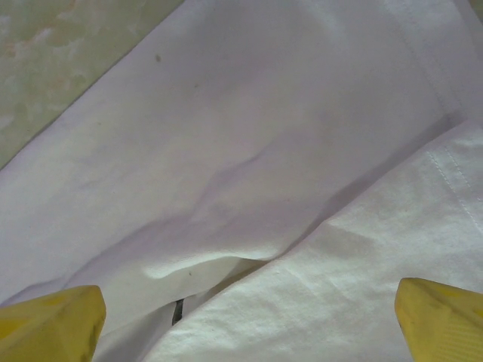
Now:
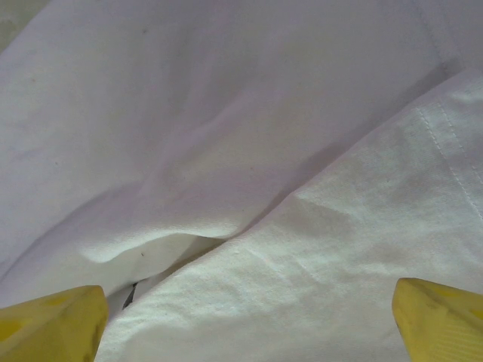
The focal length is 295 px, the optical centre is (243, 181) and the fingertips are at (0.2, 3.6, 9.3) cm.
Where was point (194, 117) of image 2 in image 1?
[238, 157]
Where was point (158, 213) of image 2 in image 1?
[211, 237]
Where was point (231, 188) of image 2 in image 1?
[272, 217]
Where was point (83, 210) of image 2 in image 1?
[139, 233]
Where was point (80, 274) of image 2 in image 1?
[134, 289]
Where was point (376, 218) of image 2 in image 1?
[398, 242]
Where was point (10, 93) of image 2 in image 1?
[79, 134]
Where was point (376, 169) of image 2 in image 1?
[396, 201]
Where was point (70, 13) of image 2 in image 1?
[134, 71]
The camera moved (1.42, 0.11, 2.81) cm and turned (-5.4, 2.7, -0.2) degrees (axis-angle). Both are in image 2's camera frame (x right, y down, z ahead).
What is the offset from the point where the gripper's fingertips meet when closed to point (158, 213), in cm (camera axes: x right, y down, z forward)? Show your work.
Match in image 1: (211, 237)
Lens distortion: small
Without the rotation = (211, 237) rotated by (5.4, -2.7, 0.2) degrees = (197, 209)
Disparity in x = 197 - 158 = 39 px
Pixels from centre = 197 - 243 = -46 px
Depth = (focal length * move right - pixels from centre * move ahead) / disparity = (295 * 1.42 - (-46) * 2.81) / 39 = (418.9 - (-129.26)) / 39 = 548.16 / 39 = 14.1 cm
Right of the camera = (x - centre x) * depth / focal length = (158 - 243) * 14.1 / 295 = -4.1 cm
Down from the camera = (y - centre y) * depth / focal length = (213 - 181) * 14.1 / 295 = 1.5 cm
Offset = (right, down, depth) - fingertips = (-4.1, 1.5, 14.1) - (0.2, 3.6, 9.3) = (-4.3, -2.1, 4.8) cm
Between the fingers? no
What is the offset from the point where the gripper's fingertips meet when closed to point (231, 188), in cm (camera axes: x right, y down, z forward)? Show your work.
Match in image 1: (272, 217)
Lens distortion: small
Without the rotation = (272, 217) rotated by (5.4, -2.7, 0.2) degrees = (258, 189)
Disparity in x = 258 - 231 = 27 px
Pixels from centre = 258 - 243 = 15 px
Depth = (focal length * move right - pixels from centre * move ahead) / disparity = (295 * 1.42 - 15 * 2.81) / 27 = (418.9 - 42.15) / 27 = 376.75 / 27 = 14.0 cm
Right of the camera = (x - centre x) * depth / focal length = (231 - 243) * 14.0 / 295 = -0.6 cm
Down from the camera = (y - centre y) * depth / focal length = (188 - 181) * 14.0 / 295 = 0.3 cm
Offset = (right, down, depth) - fingertips = (-0.6, 0.3, 14.0) - (0.2, 3.6, 9.3) = (-0.8, -3.3, 4.7) cm
Between the fingers? no
